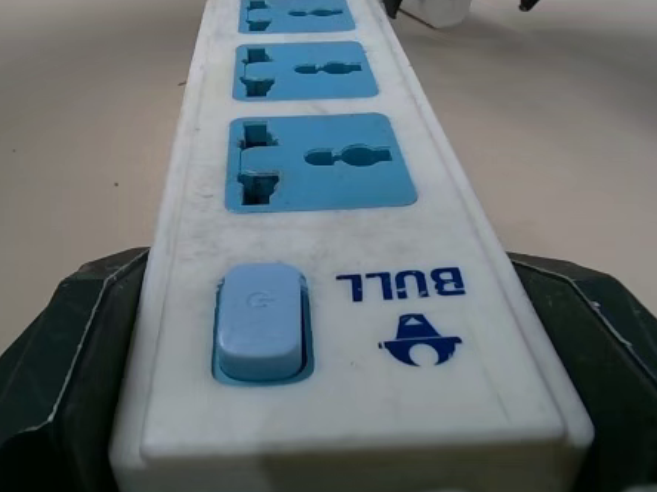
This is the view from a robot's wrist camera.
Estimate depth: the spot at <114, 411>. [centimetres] 6.5 cm
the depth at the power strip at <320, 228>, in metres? 0.086 m
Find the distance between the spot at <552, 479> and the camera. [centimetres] 6.7 cm
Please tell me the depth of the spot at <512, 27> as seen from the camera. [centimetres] 27.3 cm
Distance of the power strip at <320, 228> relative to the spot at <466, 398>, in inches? 1.3 in
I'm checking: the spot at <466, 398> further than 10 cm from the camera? no
